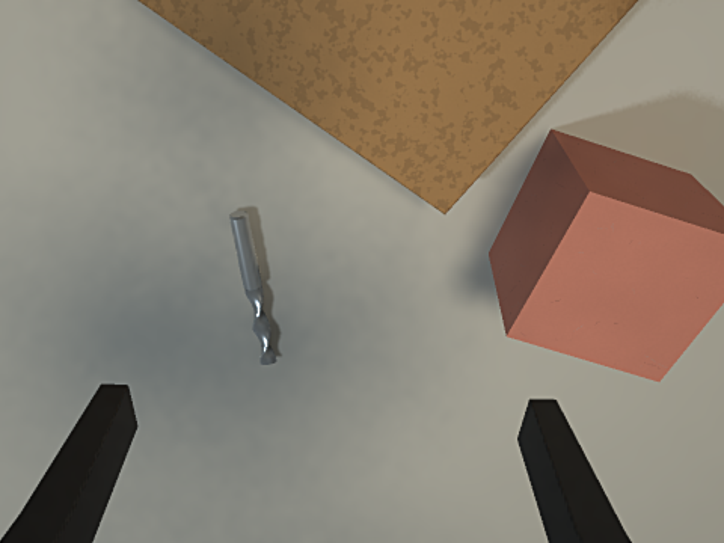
Is the drill bit less than 30 cm away from the gripper tips or not? yes
how much further does the gripper need to advance to be level with the block @ column 616, row 257
Report lengths in cm. Leave out the unit. 9.3
Would the point at column 20, row 382 remain out ahead of the end effector after it moves 24 cm forward? no
